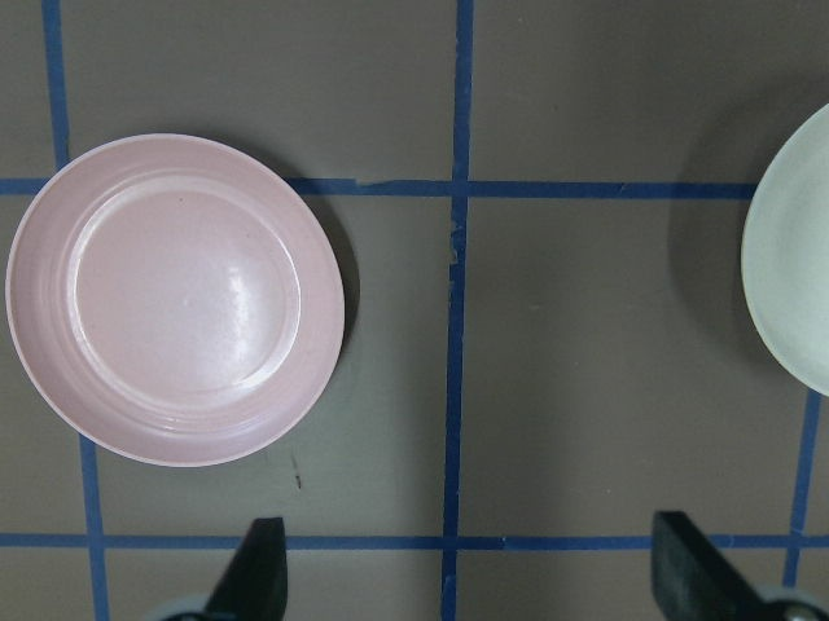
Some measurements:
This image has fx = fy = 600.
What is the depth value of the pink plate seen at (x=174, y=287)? 36.3 cm
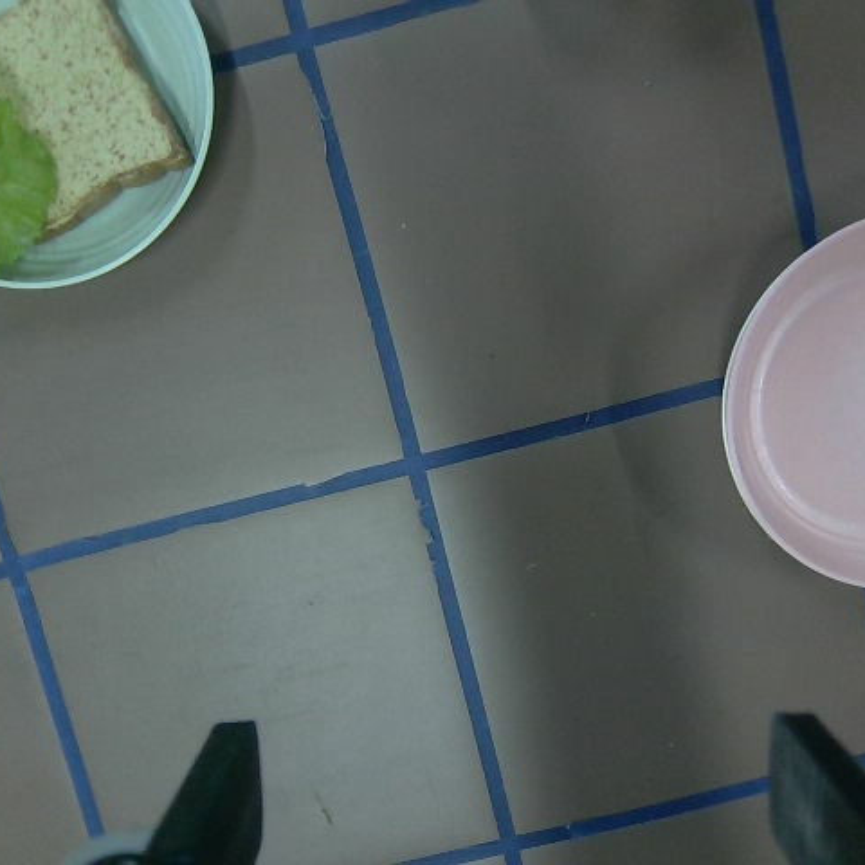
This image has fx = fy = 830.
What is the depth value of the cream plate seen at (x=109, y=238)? 44.9 cm
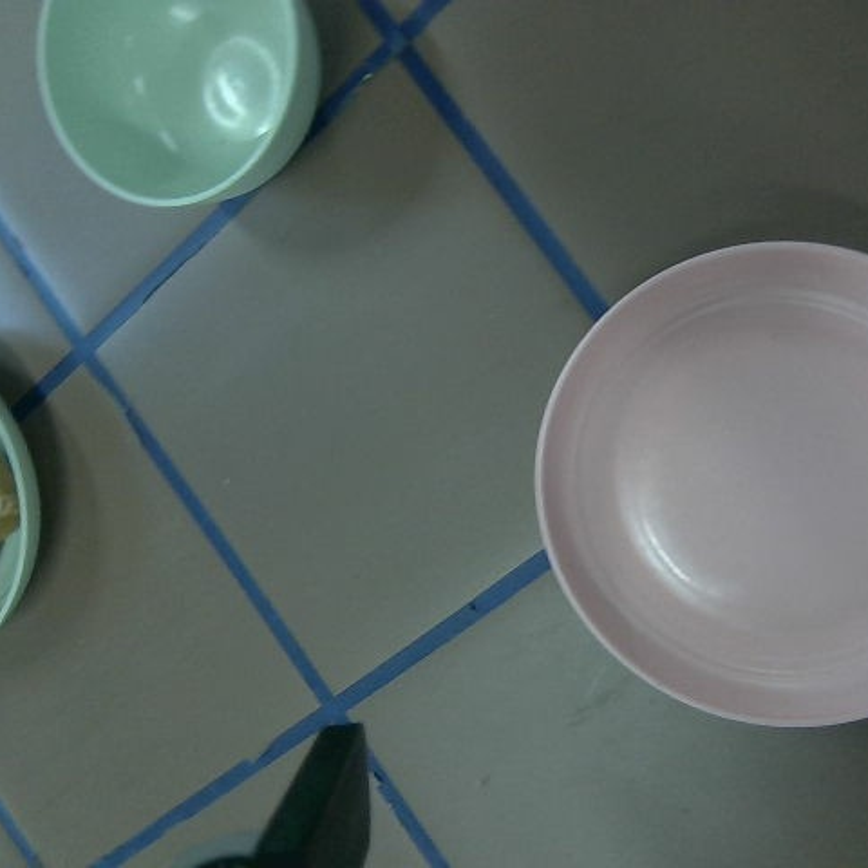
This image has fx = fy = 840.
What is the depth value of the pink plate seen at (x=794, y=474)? 35.9 cm
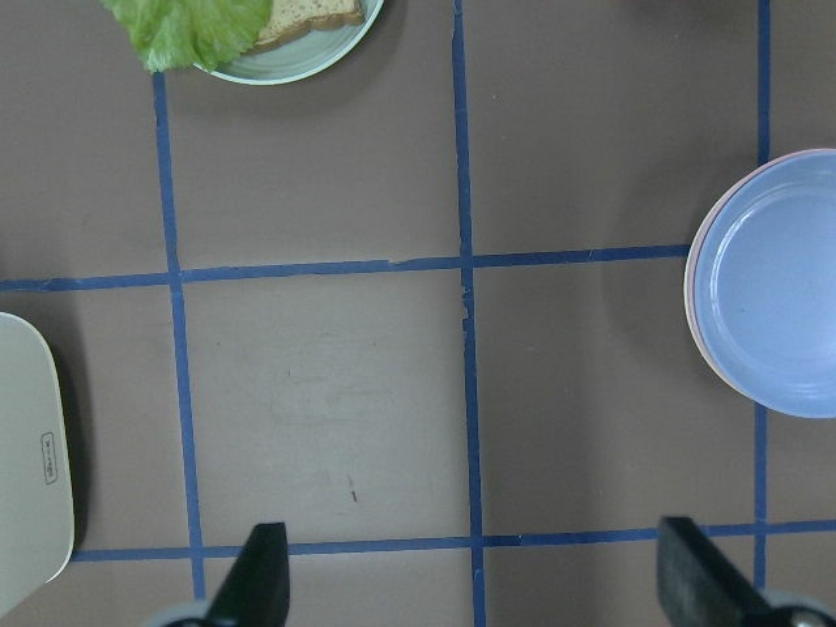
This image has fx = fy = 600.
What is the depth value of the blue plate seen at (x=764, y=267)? 48.7 cm
